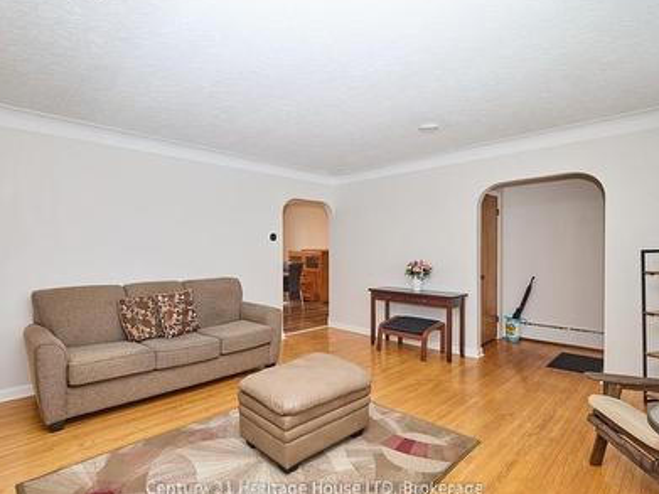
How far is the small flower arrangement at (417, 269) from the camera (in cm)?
486.5
